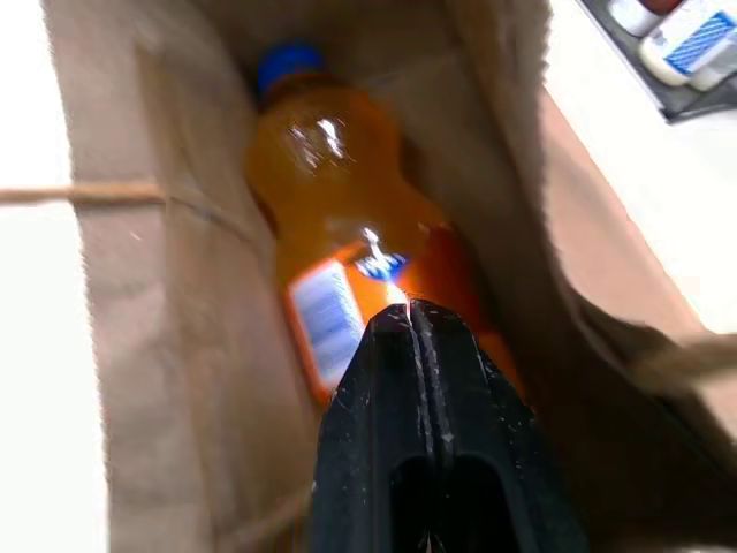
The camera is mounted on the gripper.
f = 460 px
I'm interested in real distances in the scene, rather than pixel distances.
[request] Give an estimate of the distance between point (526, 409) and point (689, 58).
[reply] ~47.5 centimeters
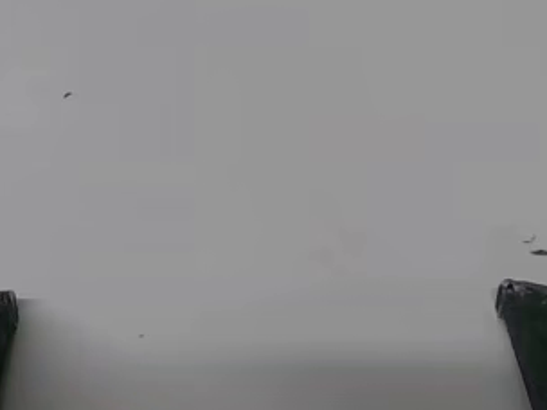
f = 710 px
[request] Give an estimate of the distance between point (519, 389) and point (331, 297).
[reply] ~2.8 centimeters
